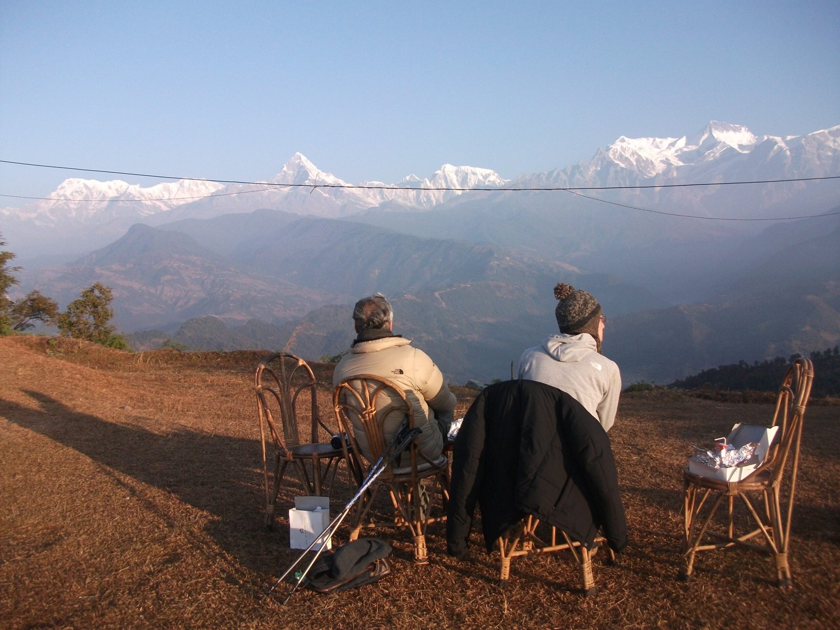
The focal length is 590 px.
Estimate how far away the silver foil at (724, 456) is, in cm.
309.4
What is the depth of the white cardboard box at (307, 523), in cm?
368.0
